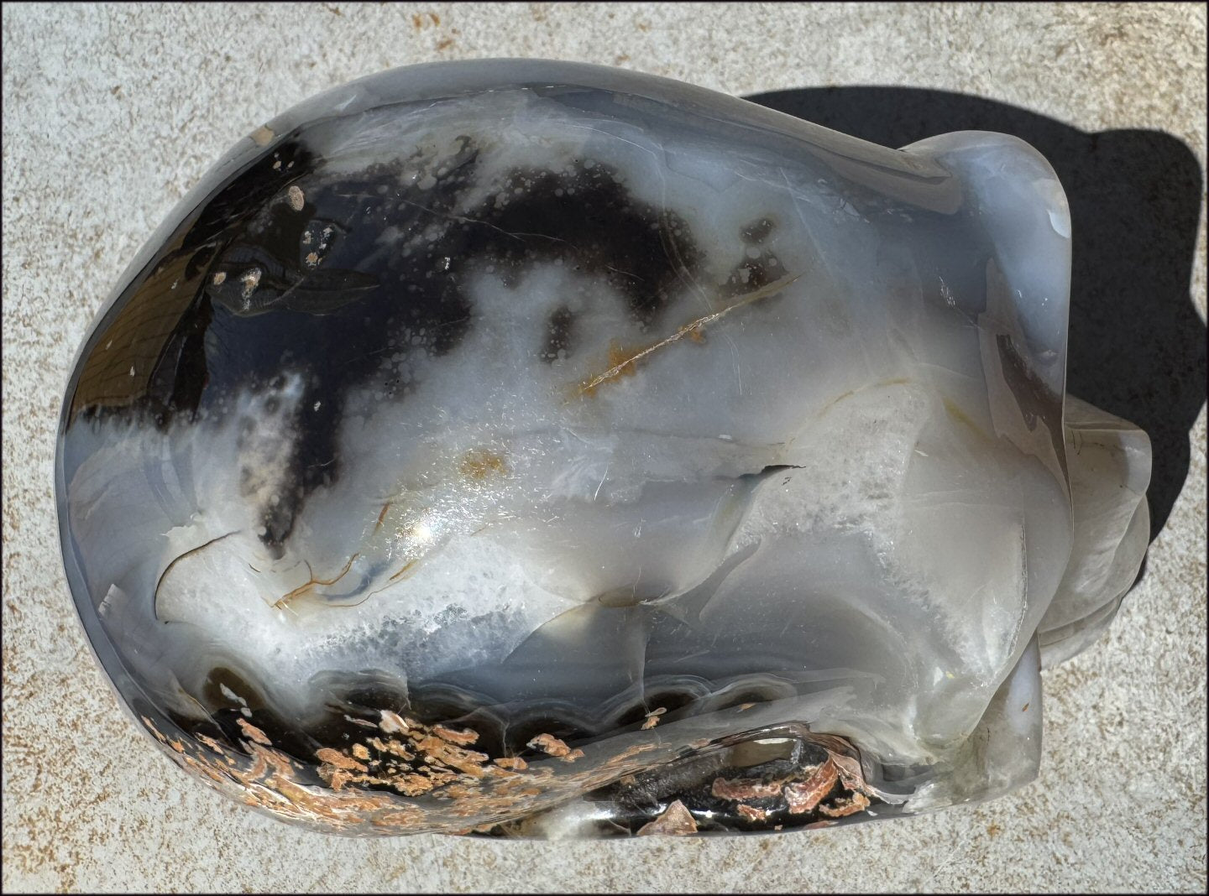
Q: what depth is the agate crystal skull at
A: 6.9 inches
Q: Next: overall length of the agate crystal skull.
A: 5.0 inches
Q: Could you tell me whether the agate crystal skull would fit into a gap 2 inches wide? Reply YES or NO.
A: NO
